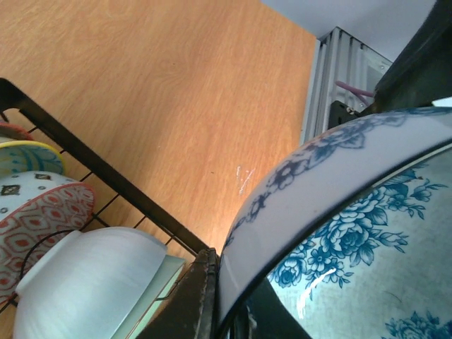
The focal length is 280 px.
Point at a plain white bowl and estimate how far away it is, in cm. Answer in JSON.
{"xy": [78, 294], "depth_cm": 16.2}
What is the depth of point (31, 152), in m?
0.217
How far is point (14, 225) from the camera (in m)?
0.238
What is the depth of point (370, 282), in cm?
12.2
